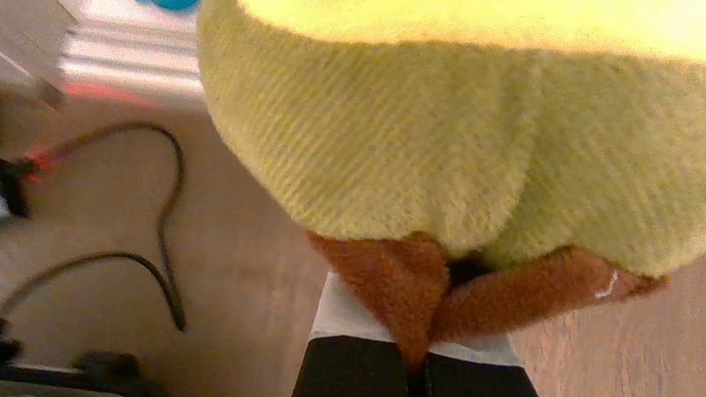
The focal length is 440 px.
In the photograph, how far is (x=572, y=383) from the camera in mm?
677

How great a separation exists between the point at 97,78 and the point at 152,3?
0.498ft

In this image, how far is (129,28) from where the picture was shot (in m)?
0.716

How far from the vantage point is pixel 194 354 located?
668 millimetres

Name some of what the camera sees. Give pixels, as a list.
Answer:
- green avocado toy (493,127)

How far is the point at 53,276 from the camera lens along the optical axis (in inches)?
27.13

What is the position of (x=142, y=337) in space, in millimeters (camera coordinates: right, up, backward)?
(-332, -219, -671)

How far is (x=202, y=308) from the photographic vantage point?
2.247ft

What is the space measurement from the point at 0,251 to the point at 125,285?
0.708ft

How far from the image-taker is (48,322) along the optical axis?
672mm

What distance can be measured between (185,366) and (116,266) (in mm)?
197

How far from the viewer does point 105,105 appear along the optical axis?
76.3cm

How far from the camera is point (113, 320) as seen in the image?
67.6 centimetres

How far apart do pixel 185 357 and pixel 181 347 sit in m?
0.016

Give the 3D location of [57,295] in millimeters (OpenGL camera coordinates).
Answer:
(-474, -155, -683)
